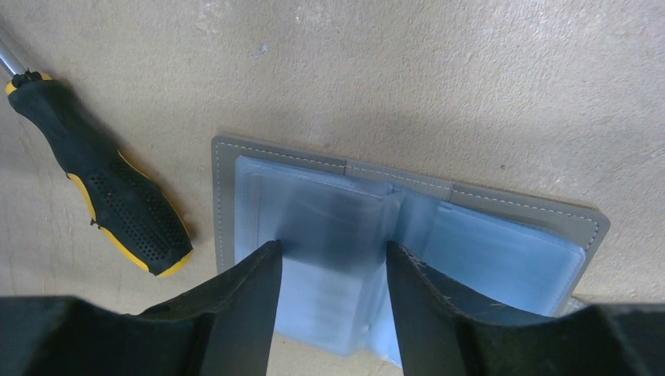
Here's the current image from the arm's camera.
From the wrist camera's view, which side of the black-and-yellow screwdriver near (132, 211) faces toward the gripper: left or right? -> Right
If the robot shifts sideways to the camera's left, does it go away from or toward the grey card holder near (578, 223)? -> Away from
